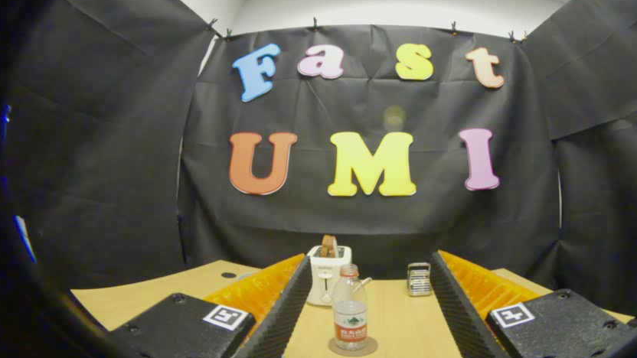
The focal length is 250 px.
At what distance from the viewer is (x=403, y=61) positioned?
1.06 metres

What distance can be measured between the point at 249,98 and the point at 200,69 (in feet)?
1.70

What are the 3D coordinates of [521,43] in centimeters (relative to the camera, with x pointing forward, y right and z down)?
(89.0, 114.4, -90.9)

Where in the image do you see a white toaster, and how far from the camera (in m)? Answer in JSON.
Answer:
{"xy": [328, 275], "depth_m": 0.606}

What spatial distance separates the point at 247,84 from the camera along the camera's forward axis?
124.7 centimetres

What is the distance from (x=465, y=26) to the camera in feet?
3.45

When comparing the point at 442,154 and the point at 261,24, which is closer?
the point at 442,154

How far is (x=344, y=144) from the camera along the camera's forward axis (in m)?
1.03

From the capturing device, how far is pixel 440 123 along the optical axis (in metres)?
0.95

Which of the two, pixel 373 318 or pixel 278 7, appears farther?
pixel 278 7

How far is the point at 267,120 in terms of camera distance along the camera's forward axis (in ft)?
3.80

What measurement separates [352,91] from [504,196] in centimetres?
86.5

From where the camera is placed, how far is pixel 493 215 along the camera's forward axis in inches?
32.24

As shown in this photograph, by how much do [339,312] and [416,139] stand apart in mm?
831

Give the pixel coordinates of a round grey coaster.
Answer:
(370,346)

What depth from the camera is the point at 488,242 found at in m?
0.81

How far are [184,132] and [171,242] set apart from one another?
67.1 cm

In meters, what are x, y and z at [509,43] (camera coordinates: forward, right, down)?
(0.920, 1.062, -0.897)

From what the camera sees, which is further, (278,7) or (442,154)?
(278,7)
